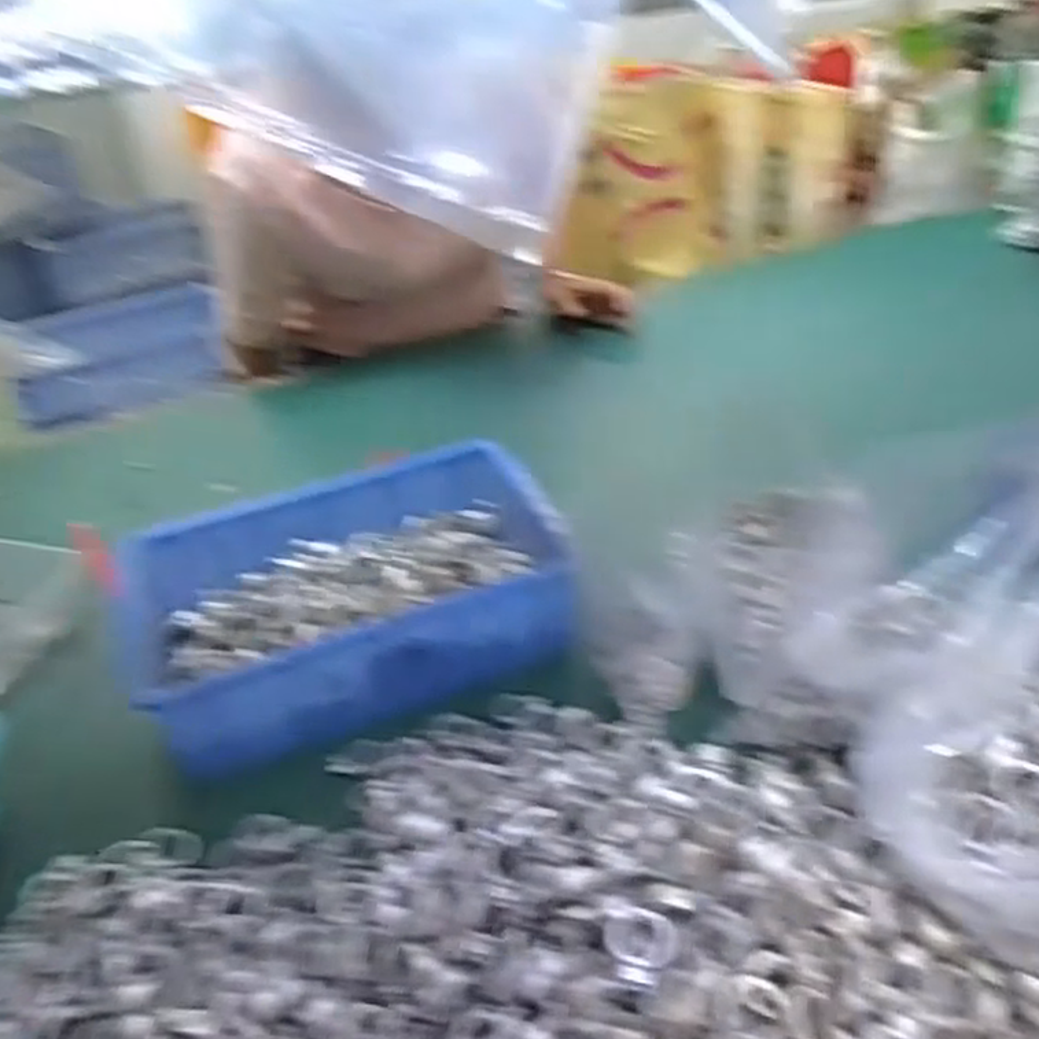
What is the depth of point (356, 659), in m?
0.721
